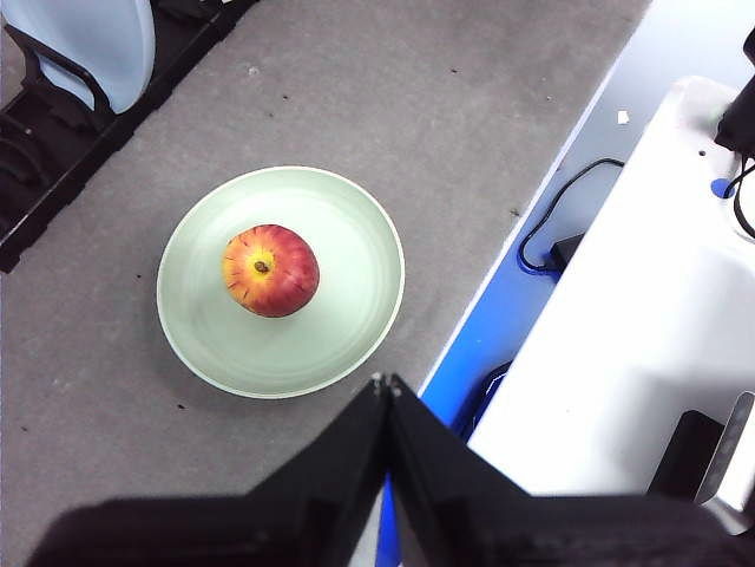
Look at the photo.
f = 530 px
Held at the same distance in front of a wrist camera, which would block less of the view, the apple or the green plate near <250, 354>? Format: JSON
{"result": "the apple"}
Is it a mistake to think the apple is smaller in real life than the green plate near <250, 354>? Format: JSON
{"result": "no"}
